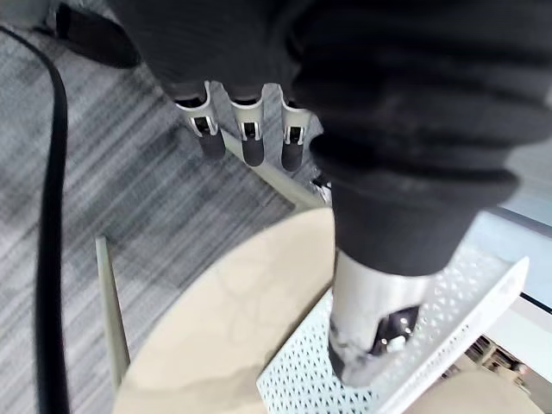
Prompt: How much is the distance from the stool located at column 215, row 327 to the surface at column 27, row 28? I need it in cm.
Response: 49.7 centimeters

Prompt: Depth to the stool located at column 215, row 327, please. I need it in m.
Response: 0.243 meters

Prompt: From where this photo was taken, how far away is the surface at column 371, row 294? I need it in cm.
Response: 6.8 centimeters

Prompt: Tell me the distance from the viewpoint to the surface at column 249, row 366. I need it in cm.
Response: 29.6 centimeters

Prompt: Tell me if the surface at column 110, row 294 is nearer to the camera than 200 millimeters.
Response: nope

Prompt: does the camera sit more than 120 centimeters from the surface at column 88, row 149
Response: nope

